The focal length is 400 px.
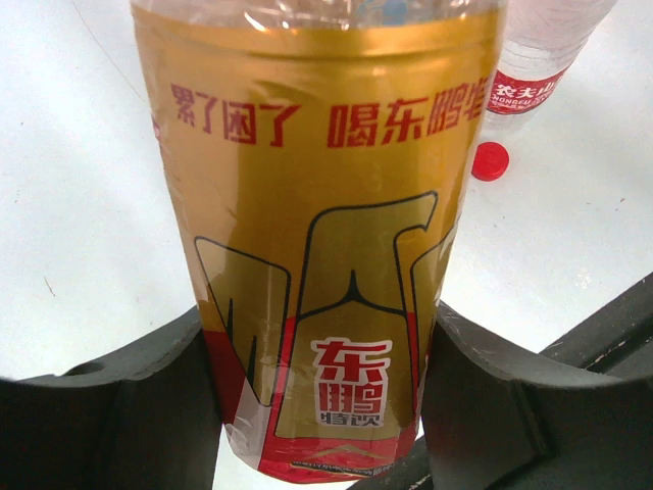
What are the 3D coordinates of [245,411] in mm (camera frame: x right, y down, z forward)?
(-23, 44, 106)

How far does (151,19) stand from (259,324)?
5.7cm

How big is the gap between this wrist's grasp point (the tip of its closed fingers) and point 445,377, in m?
0.058

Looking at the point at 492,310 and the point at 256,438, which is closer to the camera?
the point at 256,438

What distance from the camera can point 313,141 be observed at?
0.198 ft

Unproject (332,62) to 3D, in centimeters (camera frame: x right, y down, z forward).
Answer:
(0.0, -2.5, 5.4)

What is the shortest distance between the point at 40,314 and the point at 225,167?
452 mm

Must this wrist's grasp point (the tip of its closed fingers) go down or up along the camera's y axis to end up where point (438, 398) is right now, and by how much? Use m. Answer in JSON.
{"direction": "down", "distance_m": 0.024}

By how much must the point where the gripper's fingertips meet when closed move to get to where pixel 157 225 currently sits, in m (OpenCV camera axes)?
(-0.171, -0.041, 0.249)

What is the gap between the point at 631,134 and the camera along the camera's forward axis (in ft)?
1.071

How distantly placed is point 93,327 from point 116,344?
3.3 centimetres

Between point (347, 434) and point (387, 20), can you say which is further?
point (347, 434)

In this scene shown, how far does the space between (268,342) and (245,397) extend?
0.025 metres

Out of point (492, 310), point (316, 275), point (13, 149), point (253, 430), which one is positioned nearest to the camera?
point (316, 275)

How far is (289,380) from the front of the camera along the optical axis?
3.72 inches

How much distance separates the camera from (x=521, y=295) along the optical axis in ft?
1.059

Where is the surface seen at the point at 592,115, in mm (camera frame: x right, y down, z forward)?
(222, -112, 335)

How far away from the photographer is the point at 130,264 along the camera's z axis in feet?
1.304

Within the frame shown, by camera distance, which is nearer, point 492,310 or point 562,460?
point 562,460

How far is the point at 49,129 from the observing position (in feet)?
1.462

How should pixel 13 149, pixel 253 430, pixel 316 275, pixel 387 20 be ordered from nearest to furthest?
pixel 387 20 → pixel 316 275 → pixel 253 430 → pixel 13 149

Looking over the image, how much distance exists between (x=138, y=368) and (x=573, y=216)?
0.347 m

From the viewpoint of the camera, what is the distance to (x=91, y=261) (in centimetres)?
40.7

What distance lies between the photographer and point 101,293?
1.307 ft

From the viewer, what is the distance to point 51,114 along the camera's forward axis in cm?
44.8

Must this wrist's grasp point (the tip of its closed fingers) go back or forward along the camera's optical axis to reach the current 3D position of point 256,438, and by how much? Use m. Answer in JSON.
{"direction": "back", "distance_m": 0.038}

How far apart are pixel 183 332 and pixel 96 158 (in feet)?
1.337
